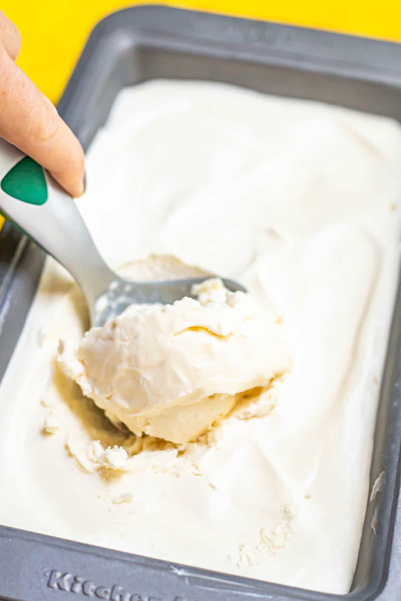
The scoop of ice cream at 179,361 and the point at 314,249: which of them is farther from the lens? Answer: the point at 314,249
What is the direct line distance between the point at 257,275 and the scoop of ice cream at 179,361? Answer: 5.9 cm
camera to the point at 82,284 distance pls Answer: 36.5 cm
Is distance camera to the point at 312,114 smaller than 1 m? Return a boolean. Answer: true
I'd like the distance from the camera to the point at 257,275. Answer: 37.4 cm
